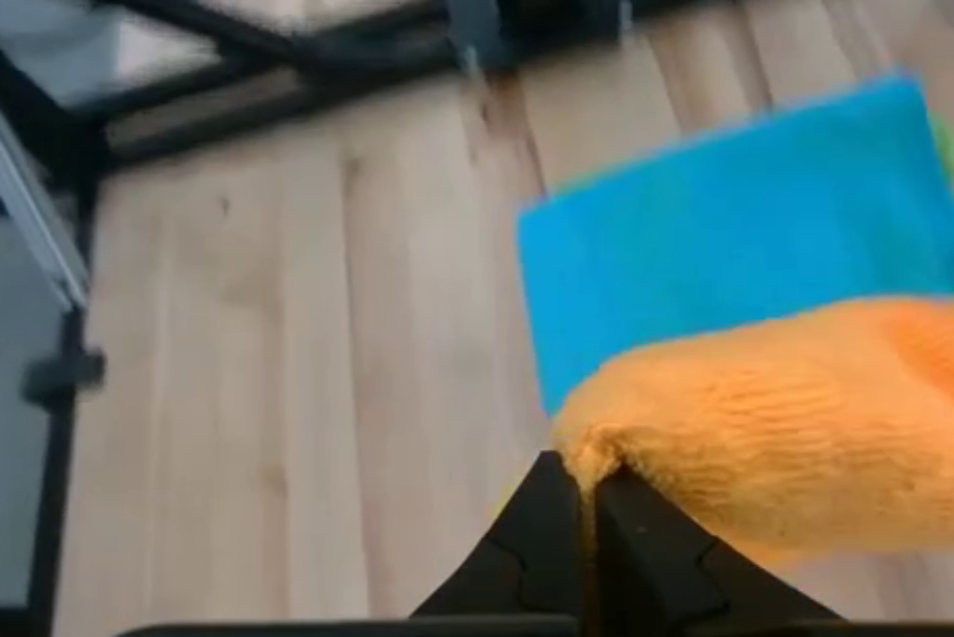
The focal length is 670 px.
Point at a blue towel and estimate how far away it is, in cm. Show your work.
Location: (789, 216)
Edge pixels: (527, 304), (946, 178)
Span in pixels = sqrt((946 - 527)^2 + (304 - 178)^2) = 438 px
True span: about 19.7 cm
Distance from the camera = focal length * true span / span in pixels = 670 * 19.7 / 438 = 30.1 cm
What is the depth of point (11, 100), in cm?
44.4
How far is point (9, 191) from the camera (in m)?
0.451
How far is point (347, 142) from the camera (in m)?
0.502
